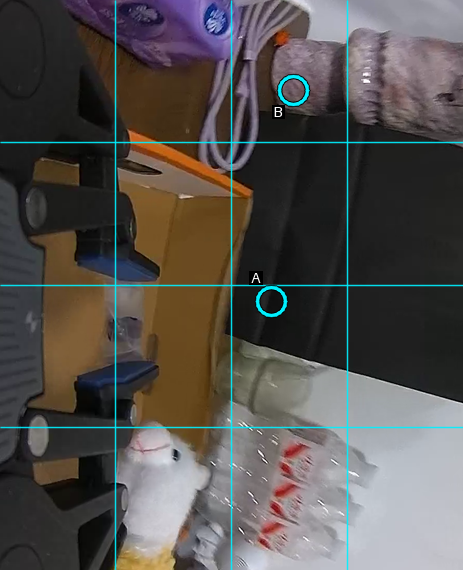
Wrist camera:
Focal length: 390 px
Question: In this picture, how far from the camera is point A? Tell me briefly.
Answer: It's roughly 40.5 centimeters from the lens.

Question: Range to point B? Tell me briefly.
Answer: Point B sits about 42.9 centimeters away.

